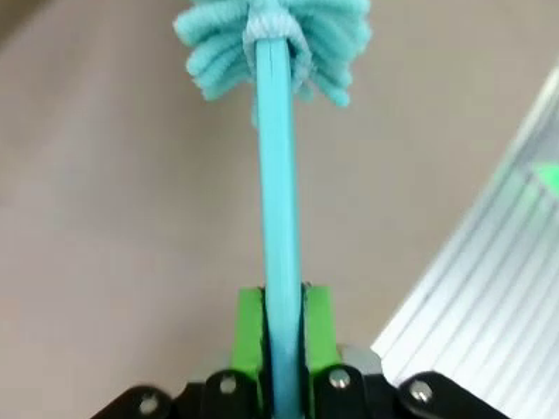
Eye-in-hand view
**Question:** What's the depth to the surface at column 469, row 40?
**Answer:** roughly 48.5 centimetres

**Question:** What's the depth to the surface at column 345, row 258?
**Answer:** roughly 42.6 centimetres

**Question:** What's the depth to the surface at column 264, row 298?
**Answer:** roughly 13.9 centimetres

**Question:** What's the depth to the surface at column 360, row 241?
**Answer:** roughly 43.1 centimetres

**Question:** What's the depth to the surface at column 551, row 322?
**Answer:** roughly 62.7 centimetres

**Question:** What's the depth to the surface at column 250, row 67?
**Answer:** roughly 14.8 centimetres

